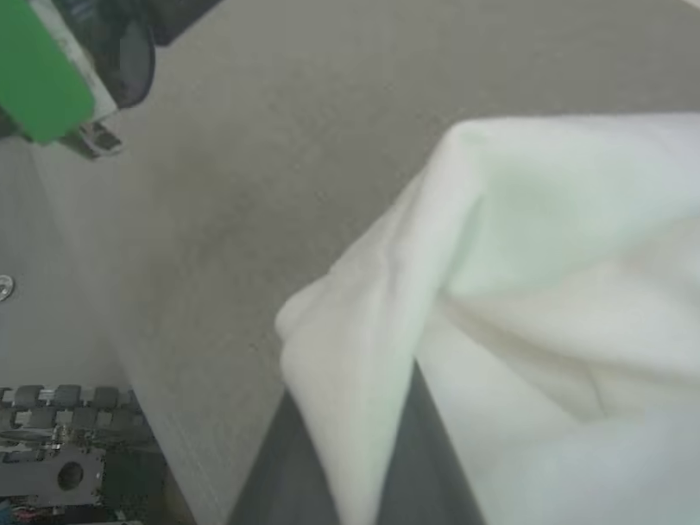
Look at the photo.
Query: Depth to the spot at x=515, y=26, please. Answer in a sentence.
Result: The distance between the camera and the spot at x=515, y=26 comes out to 28.4 cm.
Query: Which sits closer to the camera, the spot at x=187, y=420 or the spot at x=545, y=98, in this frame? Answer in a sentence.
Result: From the camera's viewpoint, the closer of the spot at x=187, y=420 and the spot at x=545, y=98 is the spot at x=187, y=420.
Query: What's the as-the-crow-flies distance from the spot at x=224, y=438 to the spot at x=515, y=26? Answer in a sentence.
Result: The real-world distance between the spot at x=224, y=438 and the spot at x=515, y=26 is approximately 30.7 cm.
